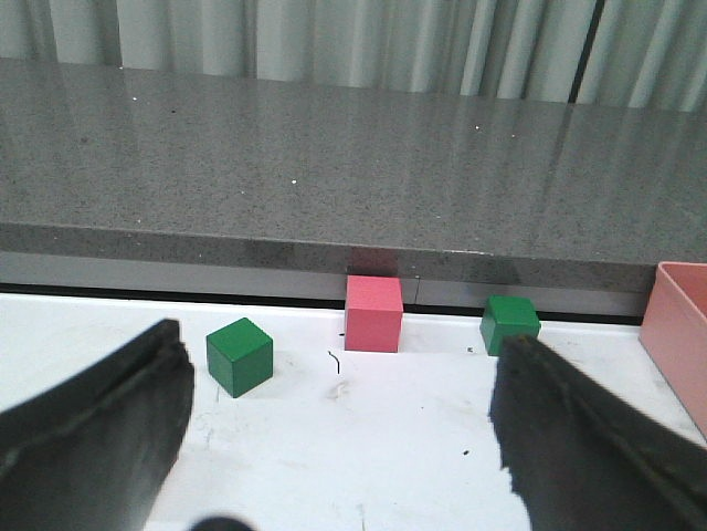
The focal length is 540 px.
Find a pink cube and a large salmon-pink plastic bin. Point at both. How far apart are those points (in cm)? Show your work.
Pink cube: pixel (373, 298), depth ~ 58.5 cm
Large salmon-pink plastic bin: pixel (674, 329), depth ~ 57.4 cm
Gap across the image ~ 31.7 cm
Depth gap = 58.5 - 57.4 = 1.1 cm
Straight-line distance = sqrt(gap across the image**2 + depth gap**2) = sqrt(31.7**2 + 1.1**2) = 31.7 cm
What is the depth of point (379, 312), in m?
0.570
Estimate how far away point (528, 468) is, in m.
0.099
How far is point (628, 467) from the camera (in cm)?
7.3
